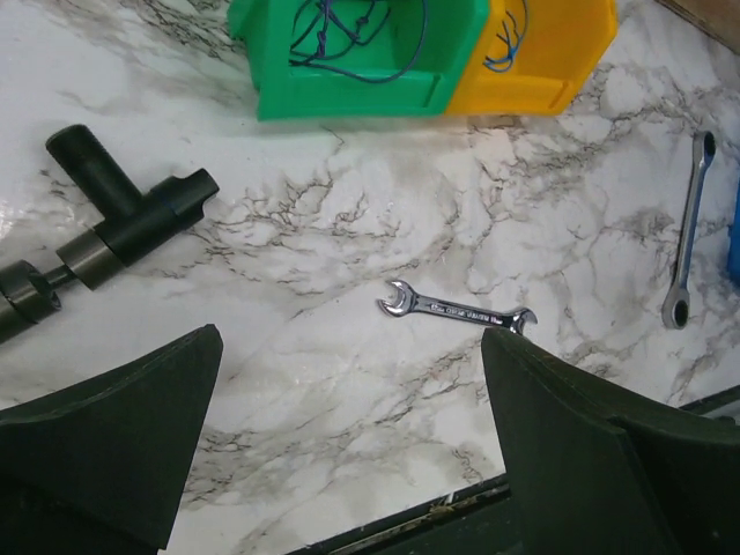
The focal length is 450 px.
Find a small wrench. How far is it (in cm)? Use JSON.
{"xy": [705, 147], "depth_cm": 50.7}
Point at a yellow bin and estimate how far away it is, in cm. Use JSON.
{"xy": [571, 34], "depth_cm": 30.8}
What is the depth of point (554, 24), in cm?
30.9
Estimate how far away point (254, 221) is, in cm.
25.8
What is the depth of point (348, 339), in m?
0.289
